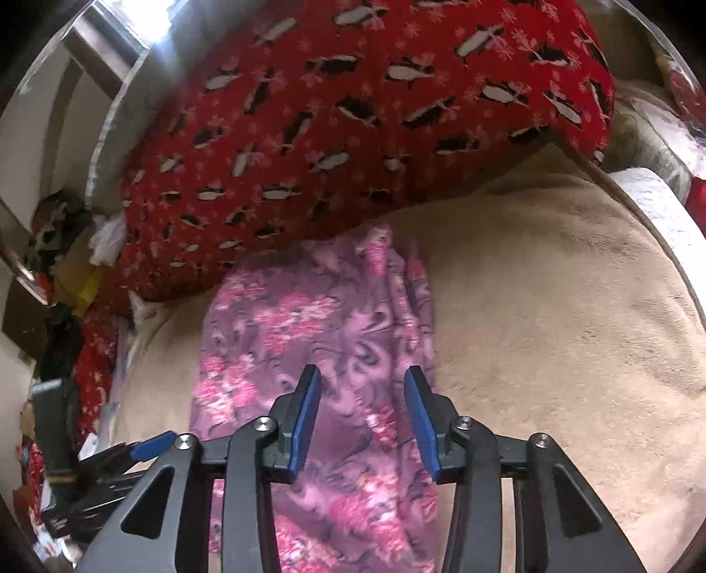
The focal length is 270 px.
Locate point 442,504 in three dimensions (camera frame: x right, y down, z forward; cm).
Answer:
(4.8, 11.5, 11.3)

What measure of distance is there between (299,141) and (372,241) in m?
0.16

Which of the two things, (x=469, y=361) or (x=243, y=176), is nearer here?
(x=469, y=361)

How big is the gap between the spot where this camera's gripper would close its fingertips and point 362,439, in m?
0.04

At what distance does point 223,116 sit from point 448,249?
0.28 meters

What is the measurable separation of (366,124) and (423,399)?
0.852ft

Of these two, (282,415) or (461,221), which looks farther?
(461,221)

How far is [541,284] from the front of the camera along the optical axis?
15.2 cm

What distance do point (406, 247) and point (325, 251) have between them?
0.222ft

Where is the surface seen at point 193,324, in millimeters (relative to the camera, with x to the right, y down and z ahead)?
(-290, 46, 415)

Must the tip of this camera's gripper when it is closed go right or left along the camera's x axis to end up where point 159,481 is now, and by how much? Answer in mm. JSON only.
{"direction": "left", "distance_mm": 58}

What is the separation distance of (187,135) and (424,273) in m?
0.33

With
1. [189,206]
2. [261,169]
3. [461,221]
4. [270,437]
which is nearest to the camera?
[270,437]

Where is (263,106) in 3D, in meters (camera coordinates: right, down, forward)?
(-0.100, -0.205, 0.222)

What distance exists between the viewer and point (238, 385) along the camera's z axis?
0.19m

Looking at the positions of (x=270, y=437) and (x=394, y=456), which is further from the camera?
(x=394, y=456)

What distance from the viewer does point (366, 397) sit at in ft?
0.50

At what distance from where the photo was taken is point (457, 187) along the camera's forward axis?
0.28 m

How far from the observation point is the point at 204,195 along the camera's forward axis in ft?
1.05

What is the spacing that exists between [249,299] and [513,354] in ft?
0.72

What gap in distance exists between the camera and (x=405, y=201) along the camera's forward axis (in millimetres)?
309

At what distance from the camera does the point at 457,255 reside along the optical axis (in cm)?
20.4

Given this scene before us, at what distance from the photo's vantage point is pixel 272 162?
0.28m

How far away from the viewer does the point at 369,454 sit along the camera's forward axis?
0.13m

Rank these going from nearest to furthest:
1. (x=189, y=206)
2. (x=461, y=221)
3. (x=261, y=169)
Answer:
(x=461, y=221) < (x=261, y=169) < (x=189, y=206)

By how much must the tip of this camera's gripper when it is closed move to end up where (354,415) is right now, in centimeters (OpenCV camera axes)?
(-0.3, 3.3, 2.0)

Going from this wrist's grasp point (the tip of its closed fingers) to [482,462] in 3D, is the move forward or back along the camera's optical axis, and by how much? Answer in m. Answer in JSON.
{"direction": "back", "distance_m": 0.073}
